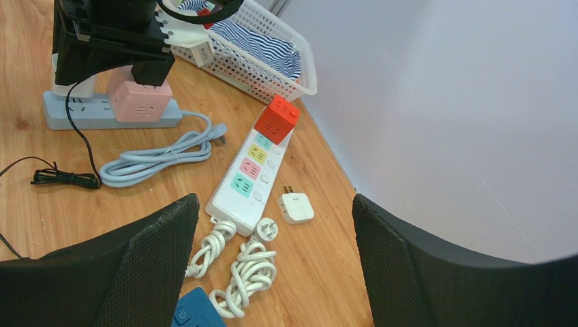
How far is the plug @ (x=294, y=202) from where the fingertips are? 389 millimeters
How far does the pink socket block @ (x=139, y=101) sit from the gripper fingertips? 311 millimeters
